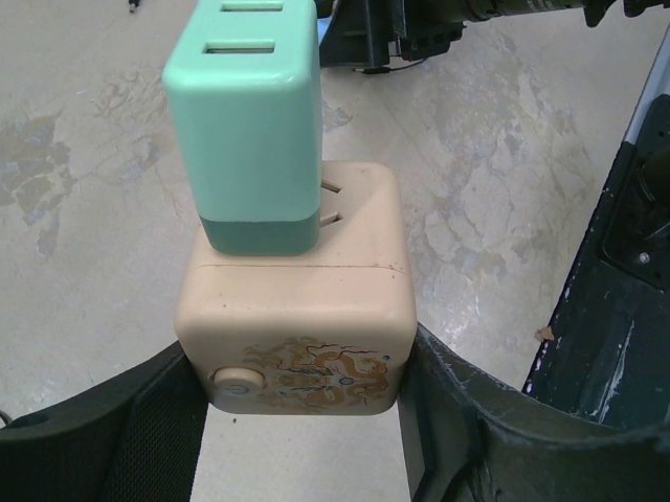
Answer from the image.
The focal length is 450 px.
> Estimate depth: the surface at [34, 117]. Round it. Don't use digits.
thirty-five centimetres
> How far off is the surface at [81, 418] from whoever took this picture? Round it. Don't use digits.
seven centimetres
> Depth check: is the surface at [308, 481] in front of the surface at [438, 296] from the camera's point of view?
yes
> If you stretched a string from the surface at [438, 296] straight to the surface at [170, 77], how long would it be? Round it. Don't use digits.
thirty-two centimetres
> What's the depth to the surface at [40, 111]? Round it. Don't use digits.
thirty-six centimetres
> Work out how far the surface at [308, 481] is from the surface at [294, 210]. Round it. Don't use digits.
twenty-eight centimetres
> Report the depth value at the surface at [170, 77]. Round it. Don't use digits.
seven centimetres
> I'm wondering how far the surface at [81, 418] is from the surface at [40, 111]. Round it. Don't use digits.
thirty-seven centimetres
